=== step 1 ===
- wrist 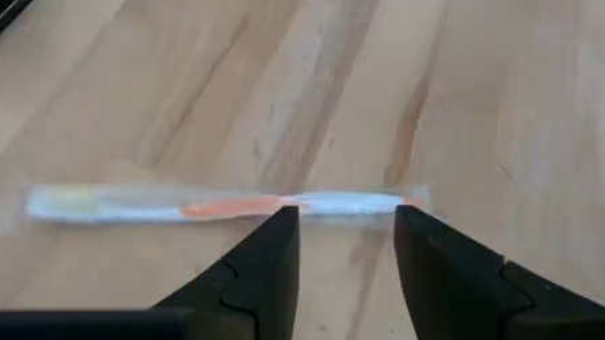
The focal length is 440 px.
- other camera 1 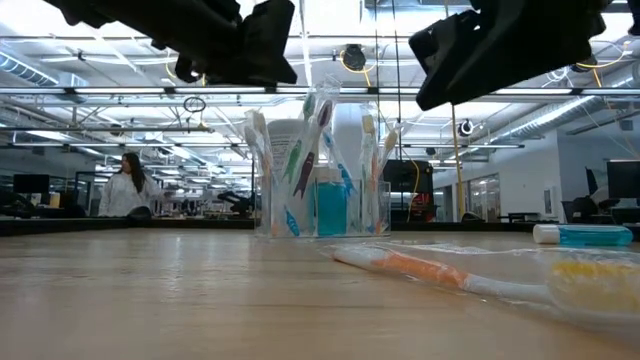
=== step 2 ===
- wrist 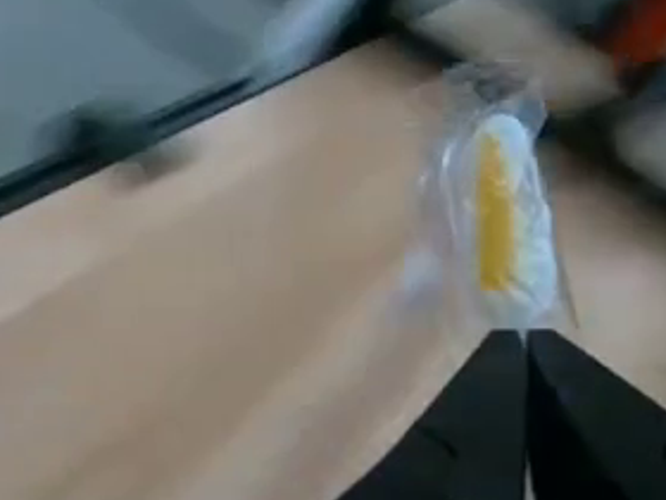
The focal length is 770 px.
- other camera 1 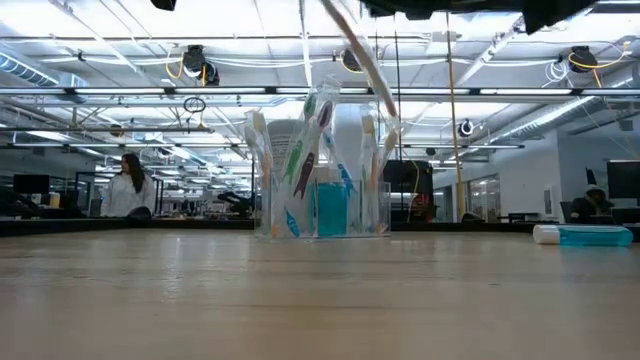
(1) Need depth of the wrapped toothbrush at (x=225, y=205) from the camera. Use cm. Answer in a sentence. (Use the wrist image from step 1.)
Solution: The wrapped toothbrush at (x=225, y=205) lies at roughly 20.7 centimeters from the camera.
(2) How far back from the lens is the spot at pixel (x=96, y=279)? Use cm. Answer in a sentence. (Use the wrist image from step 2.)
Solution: From the look of it, the spot at pixel (x=96, y=279) is 32.4 centimeters from the camera.
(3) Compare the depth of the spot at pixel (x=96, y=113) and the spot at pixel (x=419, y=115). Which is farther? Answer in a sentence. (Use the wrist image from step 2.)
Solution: Of the spot at pixel (x=96, y=113) and the spot at pixel (x=419, y=115), the camera is farther from the spot at pixel (x=419, y=115).
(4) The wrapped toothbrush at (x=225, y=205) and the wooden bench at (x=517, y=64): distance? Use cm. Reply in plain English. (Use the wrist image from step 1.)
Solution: Straight-line distance, the wrapped toothbrush at (x=225, y=205) to the wooden bench at (x=517, y=64): 19.9 centimeters.
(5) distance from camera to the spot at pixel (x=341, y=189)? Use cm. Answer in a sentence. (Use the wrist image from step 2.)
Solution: The spot at pixel (x=341, y=189) lies at roughly 40.8 centimeters from the camera.
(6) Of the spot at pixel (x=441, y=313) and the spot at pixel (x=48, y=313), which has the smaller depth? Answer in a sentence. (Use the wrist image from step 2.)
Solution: Between the spot at pixel (x=441, y=313) and the spot at pixel (x=48, y=313), the one closer to the camera is the spot at pixel (x=48, y=313).
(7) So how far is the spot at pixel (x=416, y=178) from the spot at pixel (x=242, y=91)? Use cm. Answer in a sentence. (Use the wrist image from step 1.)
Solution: In the real scene, the spot at pixel (x=416, y=178) and the spot at pixel (x=242, y=91) are separated by 10.3 centimeters, point to point.
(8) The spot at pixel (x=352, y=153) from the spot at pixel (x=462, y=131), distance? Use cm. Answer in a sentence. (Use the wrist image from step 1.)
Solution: Between the spot at pixel (x=352, y=153) and the spot at pixel (x=462, y=131), the distance is 6.6 centimeters.
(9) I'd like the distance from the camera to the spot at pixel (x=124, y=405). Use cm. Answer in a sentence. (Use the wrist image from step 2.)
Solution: The estimated depth of the spot at pixel (x=124, y=405) from the camera is 28.7 centimeters.
